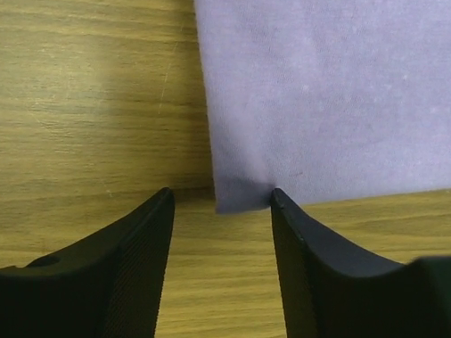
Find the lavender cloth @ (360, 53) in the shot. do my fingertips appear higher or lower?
Lower
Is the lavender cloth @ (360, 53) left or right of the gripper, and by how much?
Right: 55 millimetres
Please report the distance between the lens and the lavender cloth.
134 millimetres
